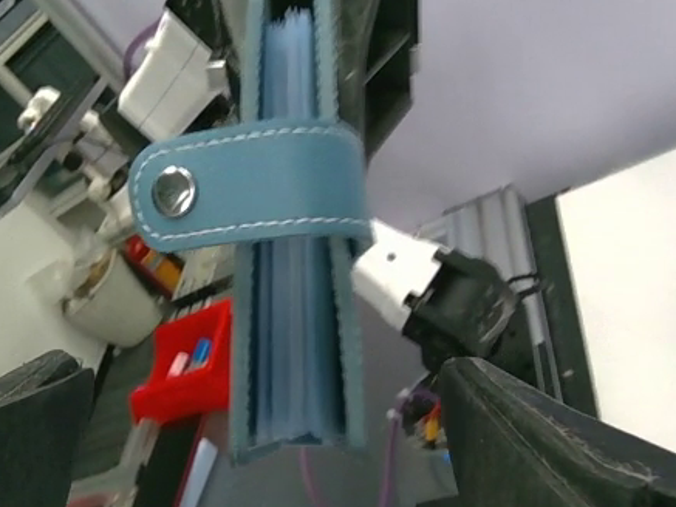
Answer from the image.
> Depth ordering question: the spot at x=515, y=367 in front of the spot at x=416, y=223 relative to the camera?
Yes
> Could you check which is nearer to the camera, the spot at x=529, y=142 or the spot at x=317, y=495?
The spot at x=317, y=495
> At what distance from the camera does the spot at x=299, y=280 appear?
13.3 centimeters
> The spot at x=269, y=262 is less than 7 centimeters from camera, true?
No
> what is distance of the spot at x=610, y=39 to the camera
71.2 centimeters
